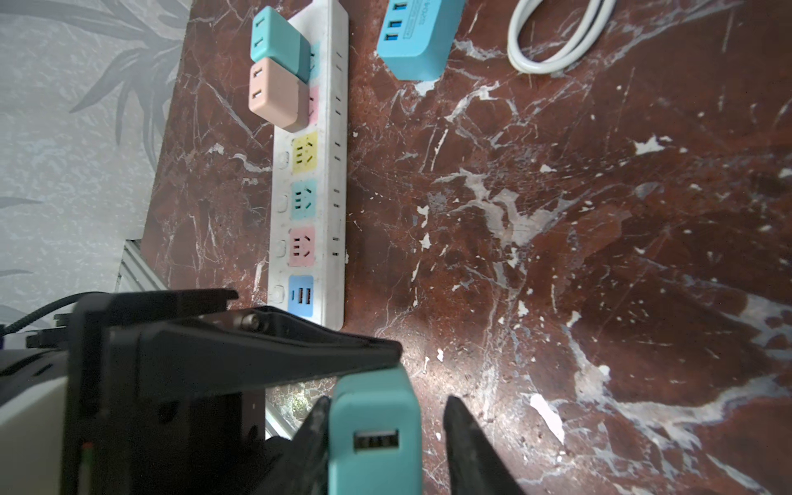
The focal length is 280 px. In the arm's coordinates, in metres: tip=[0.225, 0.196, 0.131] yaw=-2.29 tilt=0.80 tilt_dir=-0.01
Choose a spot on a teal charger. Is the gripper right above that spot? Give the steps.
Teal charger: pixel (375, 409)
Where the gripper would land: (382, 408)
Offset right in the picture ≈ 0.010 m (measured in the arm's xy plane; from this camera angle, the point appears left of the landing spot)
Offset up in the picture ≈ 0.007 m
Picture right, in the arm's axes = (cos(yaw), sin(yaw)) = (cos(-2.29), sin(-2.29)) = (-0.659, -0.752)
Picture up, in the arm's axes = (-sin(yaw), cos(yaw)) = (0.752, -0.659)
Move = offset right × picture right + offset up × picture up = 0.010 × (-0.659, -0.752) + 0.007 × (0.752, -0.659) = (-0.001, -0.012) m
Goal = tip + move = (0.225, 0.196) + (-0.001, -0.012) = (0.224, 0.184) m
Length of the move = √((-0.001)² + (-0.012)²) = 0.012 m
Lined up (within 0.02 m)? 0.012 < 0.02, so yes
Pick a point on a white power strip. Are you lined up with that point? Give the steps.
White power strip: pixel (309, 153)
Where the gripper would land: (382, 408)
Offset right in the picture ≈ -0.142 m
Offset up in the picture ≈ 0.153 m
Picture right, in the arm's axes = (cos(yaw), sin(yaw)) = (cos(-2.29), sin(-2.29)) = (-0.659, -0.752)
Picture up, in the arm's axes = (-sin(yaw), cos(yaw)) = (0.752, -0.659)
Move = offset right × picture right + offset up × picture up = -0.142 × (-0.659, -0.752) + 0.153 × (0.752, -0.659) = (0.209, 0.006) m
Goal = tip + move = (0.225, 0.196) + (0.209, 0.006) = (0.434, 0.202) m
Length of the move = √(0.209² + 0.006²) = 0.209 m
Lined up (within 0.02 m)? 0.209 ≥ 0.02, so no
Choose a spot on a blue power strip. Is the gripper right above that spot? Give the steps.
Blue power strip: pixel (422, 23)
Where the gripper would land: (382, 408)
Offset right in the picture ≈ -0.023 m (measured in the arm's xy plane; from this camera angle, the point appears right of the landing spot)
Offset up in the picture ≈ 0.218 m
Picture right, in the arm's axes = (cos(yaw), sin(yaw)) = (cos(-2.29), sin(-2.29)) = (-0.659, -0.752)
Picture up, in the arm's axes = (-sin(yaw), cos(yaw)) = (0.752, -0.659)
Move = offset right × picture right + offset up × picture up = -0.023 × (-0.659, -0.752) + 0.218 × (0.752, -0.659) = (0.179, -0.126) m
Goal = tip + move = (0.225, 0.196) + (0.179, -0.126) = (0.404, 0.070) m
Length of the move = √(0.179² + (-0.126)²) = 0.219 m
Lined up (within 0.02 m)? 0.219 ≥ 0.02, so no
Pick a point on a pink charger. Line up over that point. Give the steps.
Pink charger: pixel (279, 91)
Where the gripper would land: (382, 408)
Offset right in the picture ≈ -0.142 m
Offset up in the picture ≈ 0.192 m
Picture right, in the arm's axes = (cos(yaw), sin(yaw)) = (cos(-2.29), sin(-2.29)) = (-0.659, -0.752)
Picture up, in the arm's axes = (-sin(yaw), cos(yaw)) = (0.752, -0.659)
Move = offset right × picture right + offset up × picture up = -0.142 × (-0.659, -0.752) + 0.192 × (0.752, -0.659) = (0.238, -0.020) m
Goal = tip + move = (0.225, 0.196) + (0.238, -0.020) = (0.463, 0.176) m
Length of the move = √(0.238² + (-0.020)²) = 0.239 m
Lined up already (within 0.02 m)? 0.239 ≥ 0.02, so no
